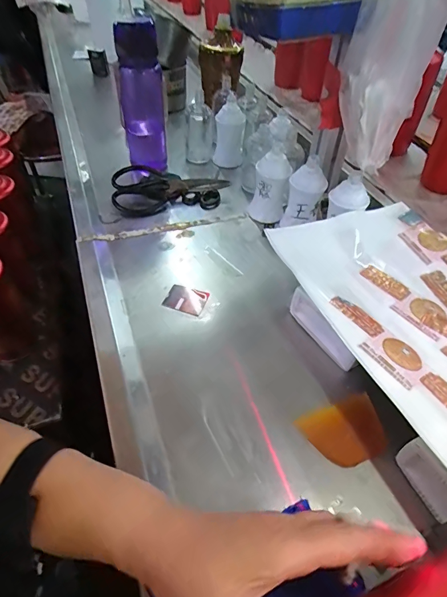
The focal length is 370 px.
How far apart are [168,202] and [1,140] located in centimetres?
35.1

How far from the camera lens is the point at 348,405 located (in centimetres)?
38.8

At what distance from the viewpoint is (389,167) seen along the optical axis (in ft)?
2.297

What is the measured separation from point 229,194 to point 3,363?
1.472 ft

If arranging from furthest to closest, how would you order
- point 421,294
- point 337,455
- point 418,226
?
point 418,226
point 421,294
point 337,455

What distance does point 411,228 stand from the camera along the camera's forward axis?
1.682 feet

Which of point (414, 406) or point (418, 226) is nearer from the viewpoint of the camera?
point (414, 406)

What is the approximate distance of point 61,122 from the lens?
0.753m

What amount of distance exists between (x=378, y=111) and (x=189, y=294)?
303mm

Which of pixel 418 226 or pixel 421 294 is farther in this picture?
pixel 418 226

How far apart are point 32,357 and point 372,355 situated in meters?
0.491

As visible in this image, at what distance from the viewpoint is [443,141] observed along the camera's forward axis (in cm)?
59.1

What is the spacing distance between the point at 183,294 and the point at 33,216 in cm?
34.9

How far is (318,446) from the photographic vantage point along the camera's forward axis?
0.364m

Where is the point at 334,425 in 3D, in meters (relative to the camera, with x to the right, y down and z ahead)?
(0.113, 0.128, 0.375)

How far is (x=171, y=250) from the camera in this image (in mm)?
553

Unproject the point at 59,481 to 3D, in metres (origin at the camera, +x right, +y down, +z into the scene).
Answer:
(-0.108, 0.120, 0.242)

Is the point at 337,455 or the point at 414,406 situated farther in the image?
the point at 337,455

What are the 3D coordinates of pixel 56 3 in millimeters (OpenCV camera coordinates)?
(-597, -1057, 1326)

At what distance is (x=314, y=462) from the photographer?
0.353m

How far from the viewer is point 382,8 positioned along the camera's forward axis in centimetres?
36.9

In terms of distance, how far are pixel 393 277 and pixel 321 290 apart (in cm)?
11.7

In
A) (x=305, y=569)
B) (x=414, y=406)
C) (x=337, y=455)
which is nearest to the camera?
(x=305, y=569)
